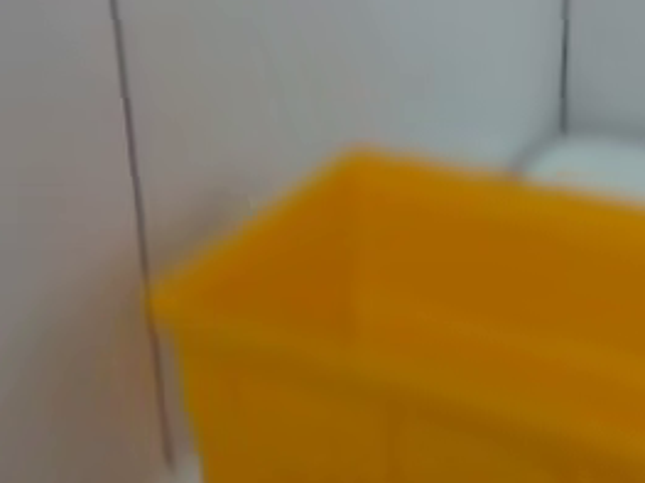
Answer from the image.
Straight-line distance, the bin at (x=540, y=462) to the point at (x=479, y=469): 23 millimetres.
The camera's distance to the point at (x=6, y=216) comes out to 512 millimetres.
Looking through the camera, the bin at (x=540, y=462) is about 446 millimetres away.
